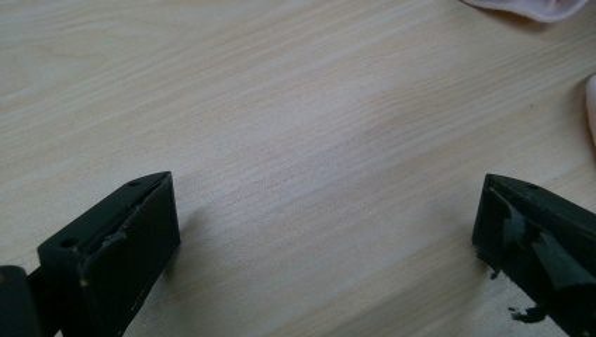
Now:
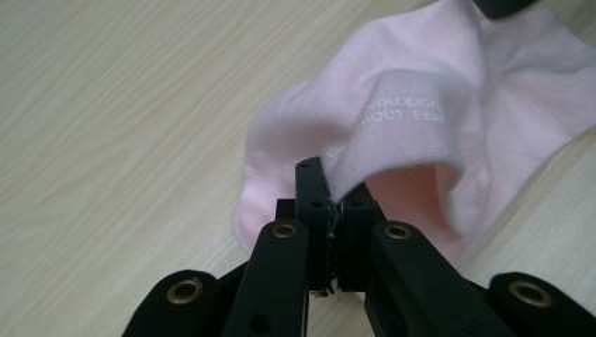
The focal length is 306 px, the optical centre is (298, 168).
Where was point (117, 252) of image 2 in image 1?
[263, 92]
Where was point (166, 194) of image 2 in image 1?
[348, 49]
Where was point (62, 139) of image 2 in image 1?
out of view
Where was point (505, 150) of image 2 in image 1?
out of view
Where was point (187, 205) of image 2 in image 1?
[379, 70]
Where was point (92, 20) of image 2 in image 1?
out of view
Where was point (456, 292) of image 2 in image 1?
on the gripper
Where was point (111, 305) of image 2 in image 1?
[244, 153]
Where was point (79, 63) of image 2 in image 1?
out of view
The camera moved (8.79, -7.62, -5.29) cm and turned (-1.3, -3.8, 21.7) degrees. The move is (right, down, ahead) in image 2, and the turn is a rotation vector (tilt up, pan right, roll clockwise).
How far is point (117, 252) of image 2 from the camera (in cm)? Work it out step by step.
In image 1: (263, 92)
Lens distortion: small
With the camera's turn undone = (263, 92) rotated by (1.3, 3.8, -21.7) degrees = (256, 100)
Parallax in y = 100 - 252 = -152 px
Pixels from centre = 100 - 168 = -68 px
Depth = (focal length * move down - pixels from centre * move ahead) / parallax = (306 * (-7.62) - (-68) * (-5.29)) / (-152) = (-2331.72 - 359.72) / (-152) = -2691.44 / (-152) = 17.7 cm
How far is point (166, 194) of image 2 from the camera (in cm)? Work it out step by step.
In image 1: (348, 49)
Lens distortion: small
With the camera's turn undone = (348, 49) rotated by (1.3, 3.8, -21.7) degrees = (319, 26)
Parallax in y = 26 - 194 = -168 px
Pixels from centre = 26 - 168 = -142 px
Depth = (focal length * move down - pixels from centre * move ahead) / parallax = (306 * (-7.62) - (-142) * (-5.29)) / (-168) = (-2331.72 - 751.18) / (-168) = -3082.9 / (-168) = 18.4 cm
